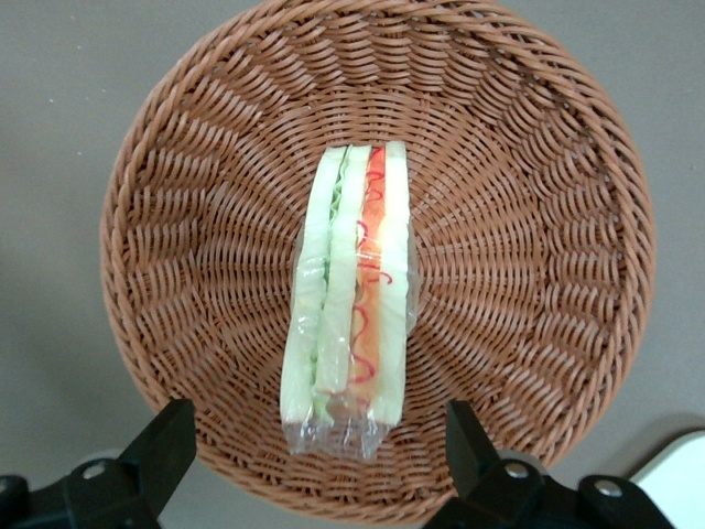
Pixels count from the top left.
Input: What's the 3D distance the sandwich at <350, 299> to the point at <154, 273> (m)? A rough figure will do. Reply in plain English.
Output: My estimate is 0.14m.
Input: Between the sandwich at <350, 299> and the point at <277, 132>, how much farther out is the latter (m)? A rough figure will do. Reply in plain English.
Output: Roughly 0.08m.
Input: how far between the basket at <529, 220> and the point at <217, 83>
(Unit: m) A rough figure will do. Reply in plain English.
Output: roughly 0.19m
